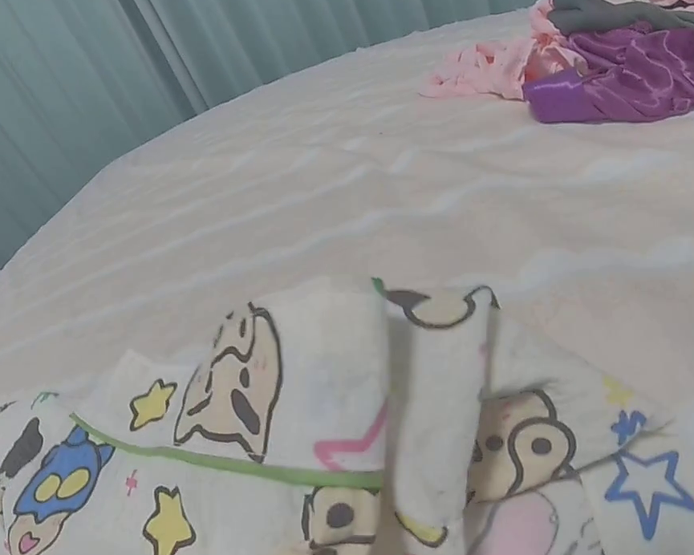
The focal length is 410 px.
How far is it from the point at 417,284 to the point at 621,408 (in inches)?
3.98

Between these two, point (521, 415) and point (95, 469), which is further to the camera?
point (95, 469)

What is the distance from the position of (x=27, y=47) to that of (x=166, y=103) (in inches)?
25.15

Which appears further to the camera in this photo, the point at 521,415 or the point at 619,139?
the point at 619,139

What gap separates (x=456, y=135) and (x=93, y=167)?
184.1 centimetres

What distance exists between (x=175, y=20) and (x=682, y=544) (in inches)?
66.98

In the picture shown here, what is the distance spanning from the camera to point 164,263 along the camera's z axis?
31.5cm

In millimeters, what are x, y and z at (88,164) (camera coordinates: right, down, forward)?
(-1105, -549, 1659)

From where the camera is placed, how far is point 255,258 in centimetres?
25.9

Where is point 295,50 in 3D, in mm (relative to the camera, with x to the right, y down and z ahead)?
(-163, -787, 1395)

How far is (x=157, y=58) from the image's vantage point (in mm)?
1411

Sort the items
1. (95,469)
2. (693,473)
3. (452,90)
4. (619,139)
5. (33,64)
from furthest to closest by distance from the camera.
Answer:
(33,64)
(452,90)
(619,139)
(95,469)
(693,473)

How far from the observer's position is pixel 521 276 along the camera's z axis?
6.43 inches

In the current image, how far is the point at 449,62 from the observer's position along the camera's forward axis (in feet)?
1.491

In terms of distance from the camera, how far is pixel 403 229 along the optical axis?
0.222 m

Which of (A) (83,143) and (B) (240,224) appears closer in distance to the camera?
(B) (240,224)

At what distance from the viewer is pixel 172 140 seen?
0.982m

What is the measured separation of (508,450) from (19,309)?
1.785 feet

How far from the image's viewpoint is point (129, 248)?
1.292 ft

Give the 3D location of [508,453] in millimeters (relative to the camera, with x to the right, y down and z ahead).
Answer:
(44, 45, 101)

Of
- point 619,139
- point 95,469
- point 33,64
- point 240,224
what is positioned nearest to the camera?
point 95,469

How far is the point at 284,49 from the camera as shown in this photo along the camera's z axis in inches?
54.85

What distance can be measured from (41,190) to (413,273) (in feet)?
7.068
